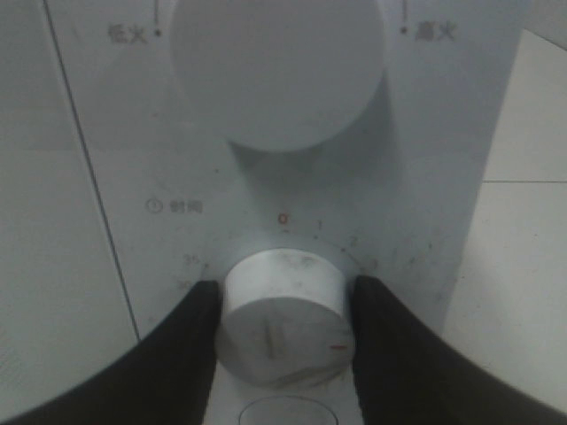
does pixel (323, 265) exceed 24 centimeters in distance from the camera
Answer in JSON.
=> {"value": false}
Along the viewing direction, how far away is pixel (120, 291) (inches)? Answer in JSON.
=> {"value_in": 5.1}
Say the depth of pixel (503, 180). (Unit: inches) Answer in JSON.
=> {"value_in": 15.7}
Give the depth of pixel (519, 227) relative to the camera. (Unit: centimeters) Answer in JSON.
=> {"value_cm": 33.9}
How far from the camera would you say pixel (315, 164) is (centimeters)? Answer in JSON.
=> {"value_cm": 10.4}
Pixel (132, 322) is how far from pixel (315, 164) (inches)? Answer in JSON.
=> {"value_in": 3.1}
